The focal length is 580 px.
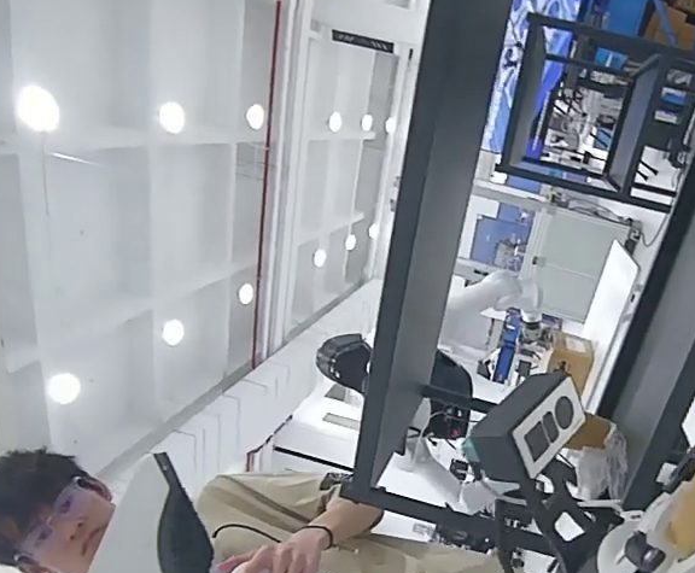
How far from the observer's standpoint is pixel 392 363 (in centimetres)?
64.0

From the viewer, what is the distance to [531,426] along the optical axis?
281mm

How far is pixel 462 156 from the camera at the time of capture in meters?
0.712

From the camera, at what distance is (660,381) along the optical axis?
0.627m

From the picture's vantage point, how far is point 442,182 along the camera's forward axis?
2.122ft
